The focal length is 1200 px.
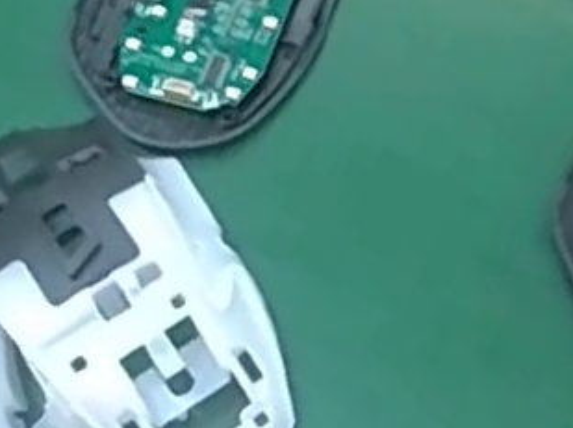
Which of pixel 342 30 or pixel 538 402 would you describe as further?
pixel 342 30

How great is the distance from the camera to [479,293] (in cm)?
33.1

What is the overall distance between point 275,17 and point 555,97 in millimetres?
89

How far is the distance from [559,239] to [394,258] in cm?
4.7

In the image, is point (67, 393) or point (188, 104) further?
point (188, 104)

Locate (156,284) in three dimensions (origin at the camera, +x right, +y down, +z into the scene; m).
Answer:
(-0.033, 0.018, 0.305)

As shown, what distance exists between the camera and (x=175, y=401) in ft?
1.022

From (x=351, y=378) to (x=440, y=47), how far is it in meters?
0.109

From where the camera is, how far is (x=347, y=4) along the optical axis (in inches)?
14.68

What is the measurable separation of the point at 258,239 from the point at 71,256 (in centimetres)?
5.8

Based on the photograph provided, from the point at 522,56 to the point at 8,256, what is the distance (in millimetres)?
163

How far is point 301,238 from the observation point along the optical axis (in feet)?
1.118

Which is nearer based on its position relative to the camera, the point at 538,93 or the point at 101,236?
the point at 101,236

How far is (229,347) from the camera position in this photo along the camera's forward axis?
307 millimetres

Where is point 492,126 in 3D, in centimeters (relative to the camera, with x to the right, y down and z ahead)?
(6.1, -2.6, 35.3)

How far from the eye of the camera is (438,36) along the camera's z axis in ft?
1.210

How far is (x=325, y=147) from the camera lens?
35.2cm

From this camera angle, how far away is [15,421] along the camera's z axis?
12.44 inches

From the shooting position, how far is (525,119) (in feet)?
1.155

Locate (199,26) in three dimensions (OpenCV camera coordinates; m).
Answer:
(-0.026, -0.057, 0.365)

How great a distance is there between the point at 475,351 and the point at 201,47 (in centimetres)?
12.3
